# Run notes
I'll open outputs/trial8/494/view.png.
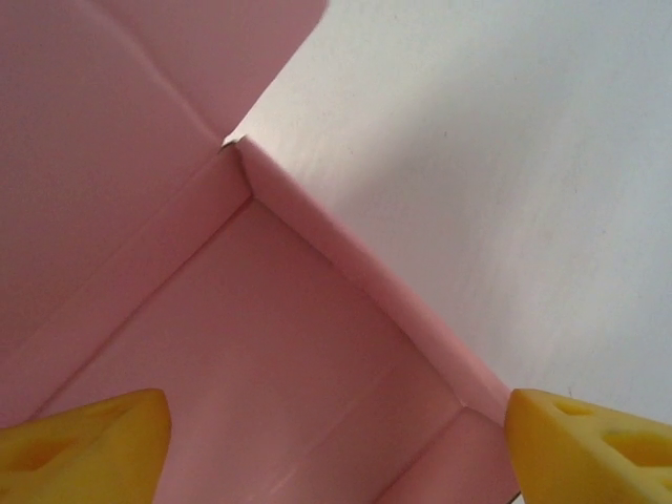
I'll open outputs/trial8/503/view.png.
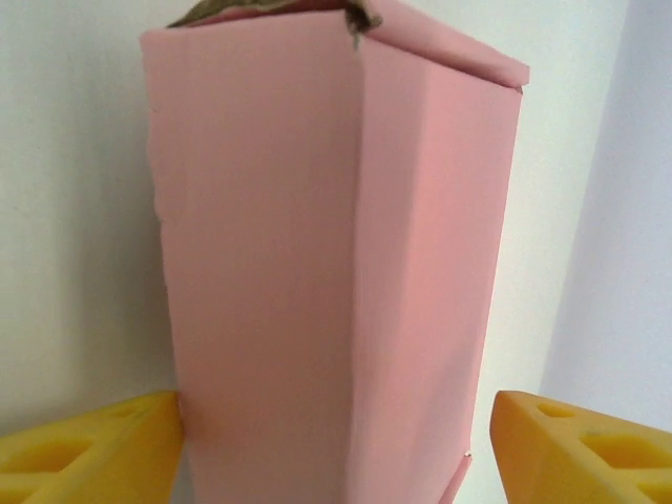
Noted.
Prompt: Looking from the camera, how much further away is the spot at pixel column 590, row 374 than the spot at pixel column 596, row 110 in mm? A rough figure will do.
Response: 127

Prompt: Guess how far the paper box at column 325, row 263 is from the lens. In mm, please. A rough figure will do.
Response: 61

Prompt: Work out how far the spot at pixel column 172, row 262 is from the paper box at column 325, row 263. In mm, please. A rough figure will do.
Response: 29

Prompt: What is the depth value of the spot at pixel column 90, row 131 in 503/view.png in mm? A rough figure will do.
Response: 75

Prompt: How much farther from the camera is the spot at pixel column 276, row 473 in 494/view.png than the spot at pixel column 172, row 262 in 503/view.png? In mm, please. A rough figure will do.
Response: 59

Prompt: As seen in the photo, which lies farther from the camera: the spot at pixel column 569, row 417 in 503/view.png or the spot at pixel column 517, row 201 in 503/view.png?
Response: spot at pixel column 517, row 201 in 503/view.png

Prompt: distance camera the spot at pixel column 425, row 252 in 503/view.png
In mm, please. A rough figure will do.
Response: 78

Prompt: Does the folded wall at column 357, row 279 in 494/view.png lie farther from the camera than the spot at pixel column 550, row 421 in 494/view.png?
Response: Yes

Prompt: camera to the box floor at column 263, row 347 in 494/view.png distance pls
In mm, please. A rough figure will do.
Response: 131

